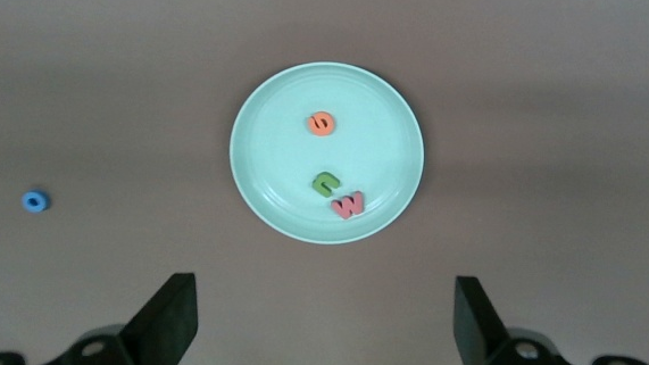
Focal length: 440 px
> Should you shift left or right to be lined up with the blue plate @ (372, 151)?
Right.
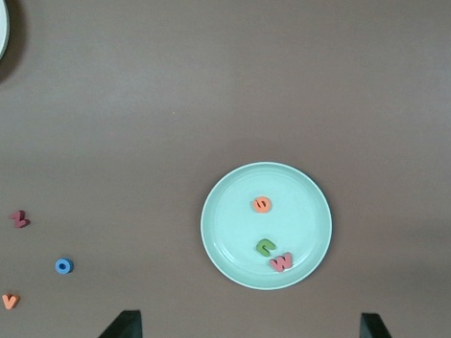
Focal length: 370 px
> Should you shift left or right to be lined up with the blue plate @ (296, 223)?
Right.
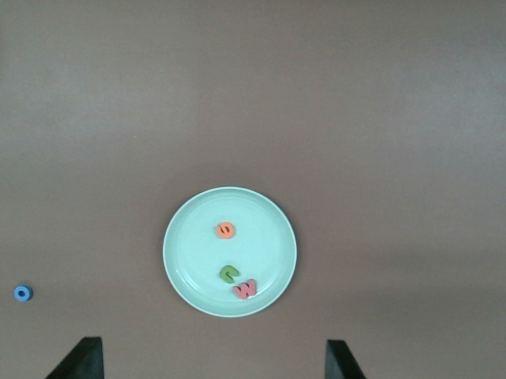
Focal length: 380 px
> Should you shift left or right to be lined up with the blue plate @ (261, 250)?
Right.
